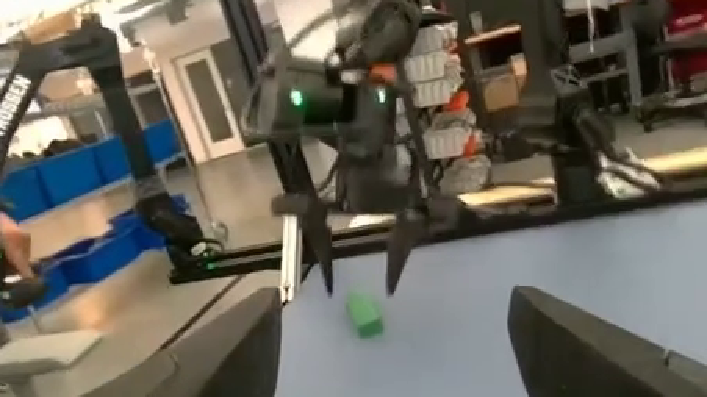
[request] How much more forward travel do the fingers need to be level with the green block?
Options: 36.9 centimetres | 18.1 centimetres
[reply] 36.9 centimetres
